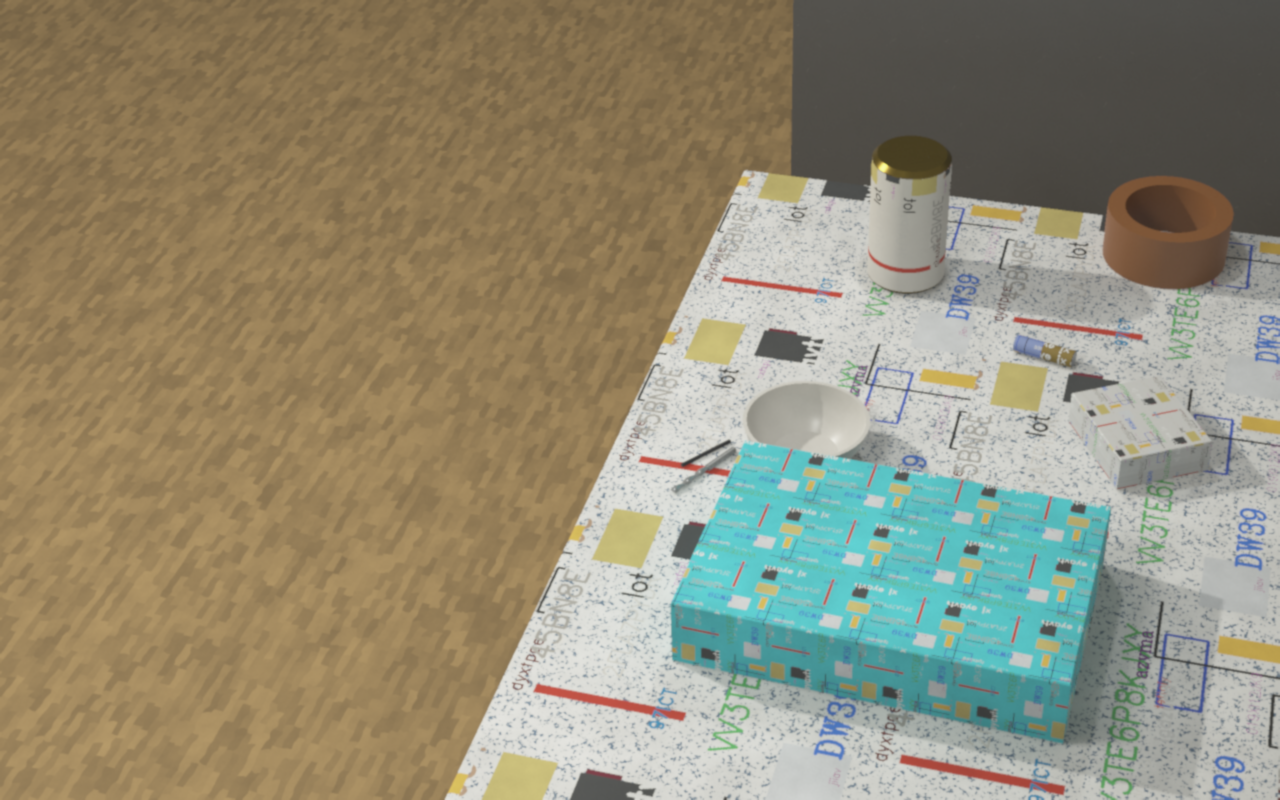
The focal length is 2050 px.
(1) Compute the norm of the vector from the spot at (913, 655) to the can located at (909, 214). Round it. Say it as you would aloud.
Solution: Forty-eight centimetres.
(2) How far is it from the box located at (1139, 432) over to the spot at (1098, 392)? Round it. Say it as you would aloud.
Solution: Five centimetres.
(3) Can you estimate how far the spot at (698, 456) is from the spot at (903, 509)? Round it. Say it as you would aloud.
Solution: Twenty centimetres.
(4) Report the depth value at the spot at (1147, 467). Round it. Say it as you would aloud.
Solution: One hundred fifty-three centimetres.
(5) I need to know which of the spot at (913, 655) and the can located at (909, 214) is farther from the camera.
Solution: The can located at (909, 214).
